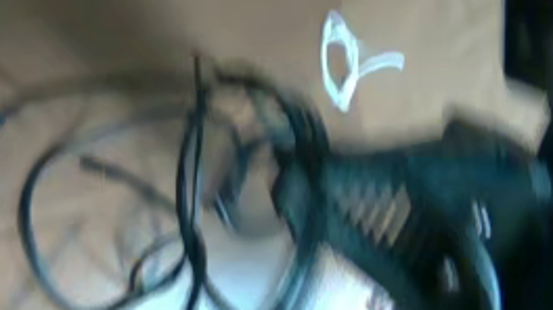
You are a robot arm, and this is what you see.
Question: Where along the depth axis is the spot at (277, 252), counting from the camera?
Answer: 666 millimeters

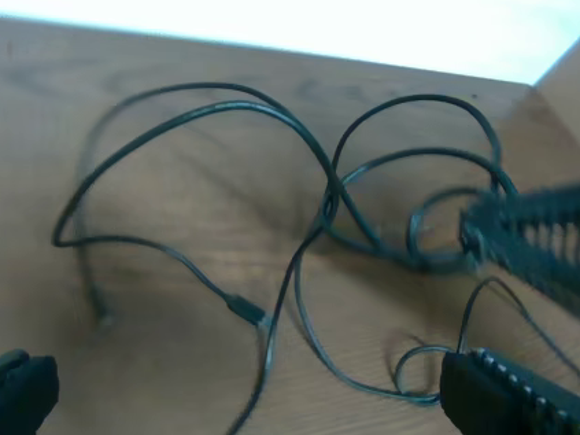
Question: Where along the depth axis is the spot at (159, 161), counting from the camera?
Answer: 421 millimeters

